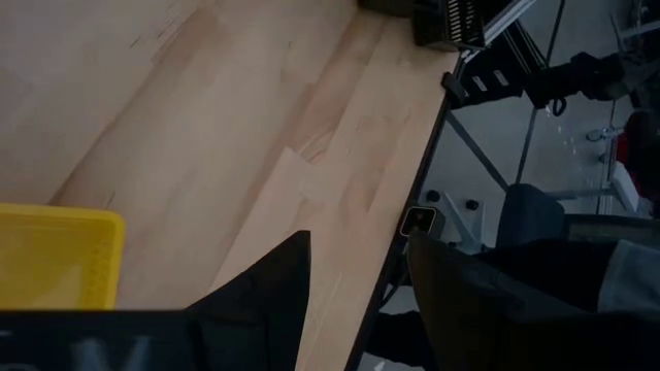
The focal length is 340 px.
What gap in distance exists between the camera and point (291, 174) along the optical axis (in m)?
0.36

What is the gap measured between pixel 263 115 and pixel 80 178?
165 millimetres

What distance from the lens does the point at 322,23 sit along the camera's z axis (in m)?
0.39

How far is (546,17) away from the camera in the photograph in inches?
113.59

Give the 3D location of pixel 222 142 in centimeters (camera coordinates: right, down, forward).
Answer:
(-10.4, -4.4, 31.6)

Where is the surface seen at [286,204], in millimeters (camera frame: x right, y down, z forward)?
(-49, 17, 356)

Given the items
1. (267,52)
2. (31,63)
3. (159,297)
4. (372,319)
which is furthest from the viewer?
(372,319)

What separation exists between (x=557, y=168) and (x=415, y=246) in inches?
139.88

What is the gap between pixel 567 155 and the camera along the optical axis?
124.61 inches

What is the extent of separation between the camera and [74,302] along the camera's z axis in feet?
0.80

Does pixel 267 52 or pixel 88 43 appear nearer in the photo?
pixel 88 43

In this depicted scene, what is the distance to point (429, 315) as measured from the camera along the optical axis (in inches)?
3.49

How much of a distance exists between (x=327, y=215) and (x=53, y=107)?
26.3 centimetres

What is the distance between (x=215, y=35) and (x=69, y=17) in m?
0.11

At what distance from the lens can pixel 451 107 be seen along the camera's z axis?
0.55 m

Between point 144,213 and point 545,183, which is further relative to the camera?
point 545,183

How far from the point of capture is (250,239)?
1.086 feet
